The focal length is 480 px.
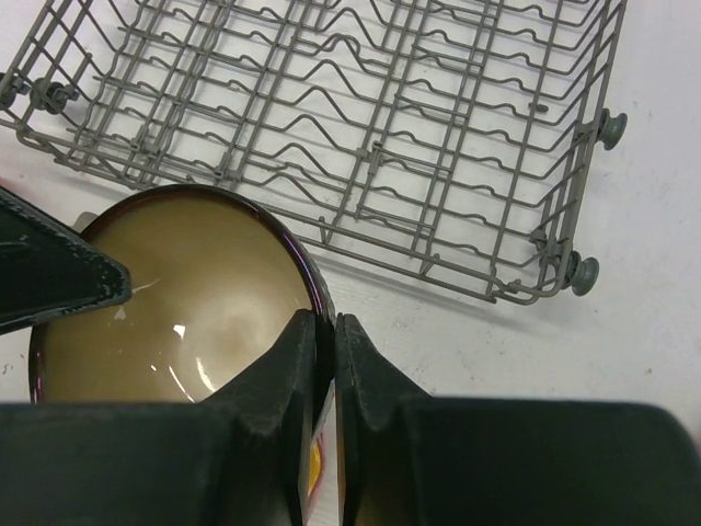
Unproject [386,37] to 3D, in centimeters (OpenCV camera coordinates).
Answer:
(3.5, -22.3, 47.1)

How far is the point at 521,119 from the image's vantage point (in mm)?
456

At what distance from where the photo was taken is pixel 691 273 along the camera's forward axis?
428mm

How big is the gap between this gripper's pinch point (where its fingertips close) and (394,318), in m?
0.266

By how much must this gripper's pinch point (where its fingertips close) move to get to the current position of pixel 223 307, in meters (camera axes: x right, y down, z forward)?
(-0.040, -0.001, 0.030)

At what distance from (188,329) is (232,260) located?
0.112 feet

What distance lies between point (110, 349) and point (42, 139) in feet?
0.920

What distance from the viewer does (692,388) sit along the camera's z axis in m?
0.403

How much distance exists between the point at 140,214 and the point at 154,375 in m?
0.062

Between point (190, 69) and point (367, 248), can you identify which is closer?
point (367, 248)

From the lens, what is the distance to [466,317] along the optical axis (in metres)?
0.412

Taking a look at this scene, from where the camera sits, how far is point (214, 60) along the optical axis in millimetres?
461

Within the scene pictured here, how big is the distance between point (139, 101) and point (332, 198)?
0.211 metres

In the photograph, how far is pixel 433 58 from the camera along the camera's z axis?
0.469 m

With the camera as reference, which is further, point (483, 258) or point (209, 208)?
point (483, 258)

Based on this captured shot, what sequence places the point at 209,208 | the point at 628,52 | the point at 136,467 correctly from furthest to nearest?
the point at 628,52 > the point at 209,208 > the point at 136,467

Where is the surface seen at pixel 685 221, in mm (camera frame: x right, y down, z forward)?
(304, -37, 439)

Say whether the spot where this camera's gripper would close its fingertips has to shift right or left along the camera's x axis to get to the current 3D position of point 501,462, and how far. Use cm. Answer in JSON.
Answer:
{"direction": "right", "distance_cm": 1.8}

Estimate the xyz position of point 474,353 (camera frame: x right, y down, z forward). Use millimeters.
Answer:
(104, 76, 404)

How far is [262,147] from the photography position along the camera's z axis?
442 millimetres

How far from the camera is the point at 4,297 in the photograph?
13.7 centimetres

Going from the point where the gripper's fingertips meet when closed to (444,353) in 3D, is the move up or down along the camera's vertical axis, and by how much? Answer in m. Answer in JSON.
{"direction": "down", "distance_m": 0.058}

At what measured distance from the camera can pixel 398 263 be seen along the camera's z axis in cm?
42.0

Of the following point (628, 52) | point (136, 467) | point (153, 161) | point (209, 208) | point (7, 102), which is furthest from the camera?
point (628, 52)

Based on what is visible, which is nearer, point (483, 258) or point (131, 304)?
point (131, 304)

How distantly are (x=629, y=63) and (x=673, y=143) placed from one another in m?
0.092
